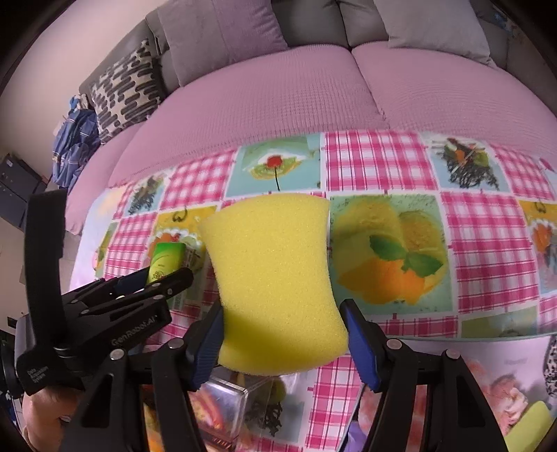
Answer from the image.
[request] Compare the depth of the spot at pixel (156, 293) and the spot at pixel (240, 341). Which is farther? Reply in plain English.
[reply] Farther: the spot at pixel (156, 293)
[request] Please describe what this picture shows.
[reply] A black gripper holds a faceted object above a colourful cloth with fruit, floral and checked patterns, with seating in the background.
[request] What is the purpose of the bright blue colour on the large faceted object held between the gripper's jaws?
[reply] The object is yellow, not blue.
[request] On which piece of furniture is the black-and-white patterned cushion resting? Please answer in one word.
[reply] Sofa
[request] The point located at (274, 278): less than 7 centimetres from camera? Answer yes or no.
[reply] no
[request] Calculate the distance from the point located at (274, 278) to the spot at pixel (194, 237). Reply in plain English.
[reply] Estimated: 17.8 centimetres.
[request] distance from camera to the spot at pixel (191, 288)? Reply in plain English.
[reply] Close to 22.0 centimetres.
